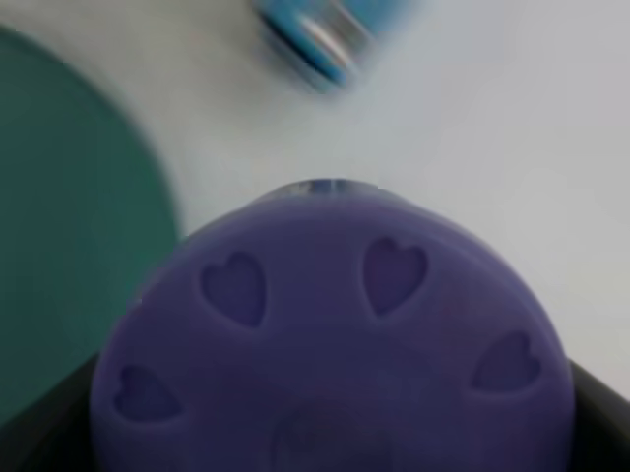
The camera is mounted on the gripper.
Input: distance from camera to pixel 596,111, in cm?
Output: The depth is 28.0 centimeters.
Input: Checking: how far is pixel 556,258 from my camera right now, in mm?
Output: 290 millimeters.
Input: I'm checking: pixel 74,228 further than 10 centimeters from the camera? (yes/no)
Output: Yes
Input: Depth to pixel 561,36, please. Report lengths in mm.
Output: Close to 274 millimeters.
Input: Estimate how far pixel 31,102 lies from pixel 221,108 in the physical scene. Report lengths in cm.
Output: Looks like 9.0 centimeters.
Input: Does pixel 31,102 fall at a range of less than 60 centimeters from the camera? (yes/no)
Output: Yes
